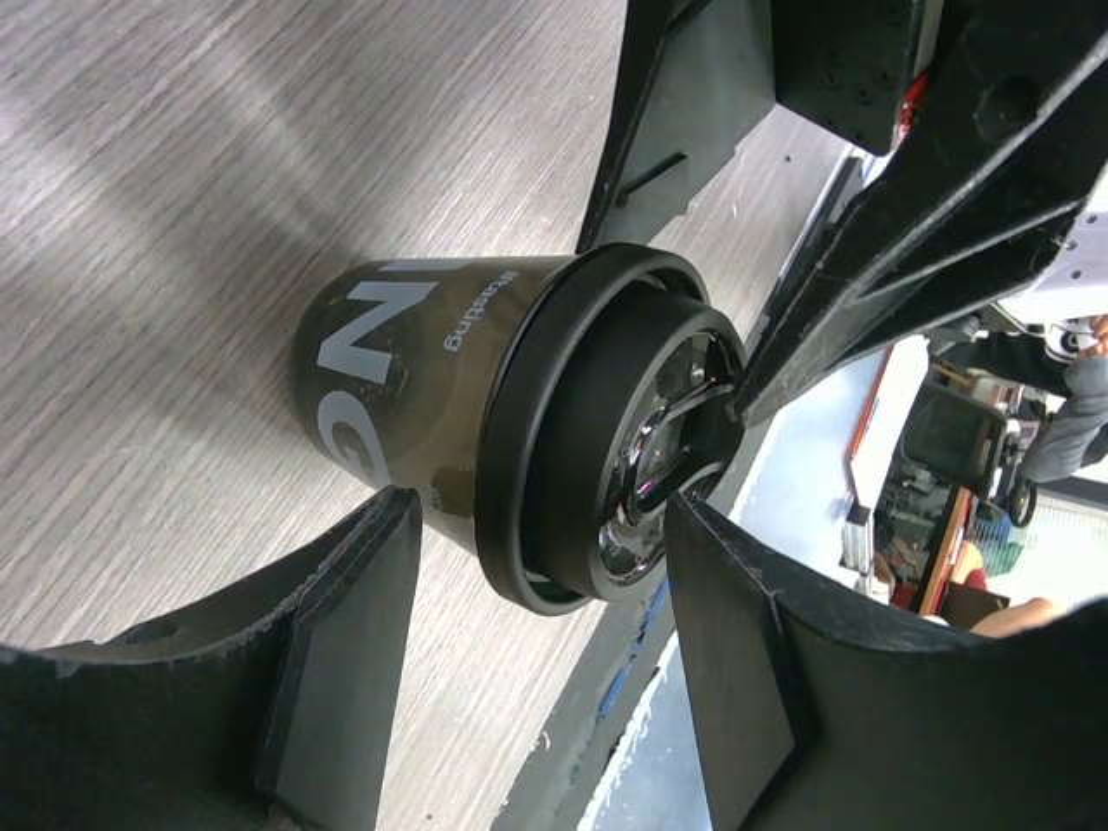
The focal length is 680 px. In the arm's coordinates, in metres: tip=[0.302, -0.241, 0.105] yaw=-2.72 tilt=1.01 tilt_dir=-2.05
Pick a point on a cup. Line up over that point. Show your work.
Cup: pixel (440, 390)
Spot straight below the gripper: (540, 502)
Error right in the picture ≈ -0.011 m
Error up in the picture ≈ 0.025 m
Picture right, in the arm's axes = (cos(yaw), sin(yaw)) = (cos(-2.72), sin(-2.72)) = (-0.912, -0.409)
Picture up, in the arm's axes = (-sin(yaw), cos(yaw)) = (0.409, -0.912)
Move = error right × picture right + error up × picture up = -0.011 × (-0.912, -0.409) + 0.025 × (0.409, -0.912) = (0.020, -0.018) m
Goal = tip + move = (0.302, -0.241) + (0.020, -0.018) = (0.322, -0.259) m
Distance to move = √(0.020² + (-0.018)²) = 0.027 m
Lined up before moving (within 0.02 m)? 0.027 ≥ 0.02, so no
